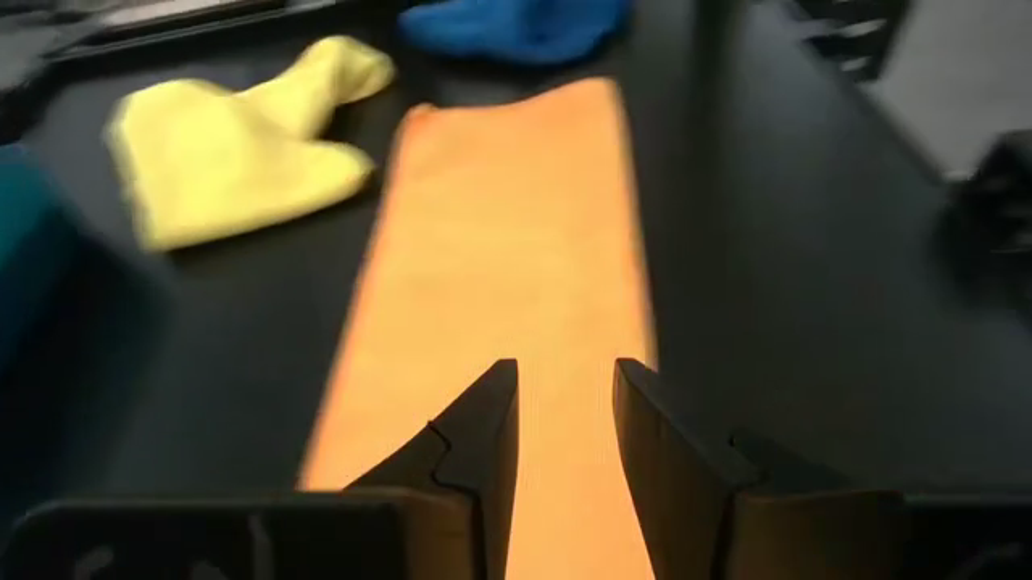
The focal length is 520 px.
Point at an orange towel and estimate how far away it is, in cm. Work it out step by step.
Pixel: (503, 276)
Endpoints: (348, 327), (650, 330)
Size in the image = sqrt((650 - 348)^2 + (330 - 327)^2) = 302 px
Physical size: about 15.9 cm
Depth = focal length * physical size / size in the image = 520 * 15.9 / 302 = 27.4 cm
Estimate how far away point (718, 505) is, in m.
0.062
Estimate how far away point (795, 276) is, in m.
0.256
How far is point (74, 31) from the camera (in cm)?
60.2
